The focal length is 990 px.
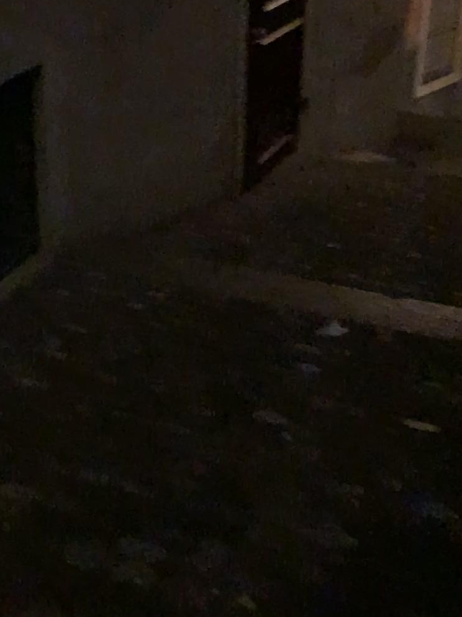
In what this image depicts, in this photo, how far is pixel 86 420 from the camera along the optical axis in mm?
2659

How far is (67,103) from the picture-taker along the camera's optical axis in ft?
12.6

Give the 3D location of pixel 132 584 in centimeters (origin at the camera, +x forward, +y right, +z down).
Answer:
(202, -20, 55)

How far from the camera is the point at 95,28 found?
154 inches

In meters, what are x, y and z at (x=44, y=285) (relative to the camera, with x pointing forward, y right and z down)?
(3.66, -0.70, -0.08)

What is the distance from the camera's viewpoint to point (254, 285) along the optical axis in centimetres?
381

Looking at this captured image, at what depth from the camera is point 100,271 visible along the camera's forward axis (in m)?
3.84

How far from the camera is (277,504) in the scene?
7.71 feet

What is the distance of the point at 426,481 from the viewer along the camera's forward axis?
2513 millimetres

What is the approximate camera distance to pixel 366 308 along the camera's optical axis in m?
3.64

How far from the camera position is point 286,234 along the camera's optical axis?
4616mm
